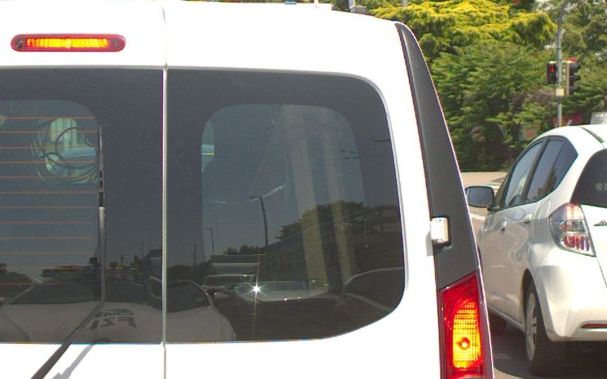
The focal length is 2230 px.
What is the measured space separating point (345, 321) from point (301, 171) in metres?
0.40

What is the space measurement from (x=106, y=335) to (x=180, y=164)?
1.33 feet

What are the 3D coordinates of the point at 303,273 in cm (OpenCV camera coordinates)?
(0, 19, 502)

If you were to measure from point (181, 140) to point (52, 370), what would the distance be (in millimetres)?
528

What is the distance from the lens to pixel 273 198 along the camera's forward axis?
5125mm

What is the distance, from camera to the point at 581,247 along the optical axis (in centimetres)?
1301

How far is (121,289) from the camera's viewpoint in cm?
437

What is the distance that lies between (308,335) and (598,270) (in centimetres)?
867

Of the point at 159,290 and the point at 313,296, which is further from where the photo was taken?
the point at 313,296

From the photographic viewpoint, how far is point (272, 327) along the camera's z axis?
4.44 metres

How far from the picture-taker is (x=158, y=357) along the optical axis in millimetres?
4437

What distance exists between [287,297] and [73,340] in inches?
31.3

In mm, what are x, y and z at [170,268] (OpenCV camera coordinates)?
(-262, 155, 4408)

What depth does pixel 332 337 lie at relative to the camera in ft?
14.7

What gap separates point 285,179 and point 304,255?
0.59ft

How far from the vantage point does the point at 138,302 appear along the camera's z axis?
436 centimetres

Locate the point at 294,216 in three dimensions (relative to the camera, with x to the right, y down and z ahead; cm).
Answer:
(-2, 6, 518)

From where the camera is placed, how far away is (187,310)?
14.3 feet

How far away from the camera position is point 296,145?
4793 mm

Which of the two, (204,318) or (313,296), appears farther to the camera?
(313,296)

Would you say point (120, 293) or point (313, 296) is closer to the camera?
point (120, 293)
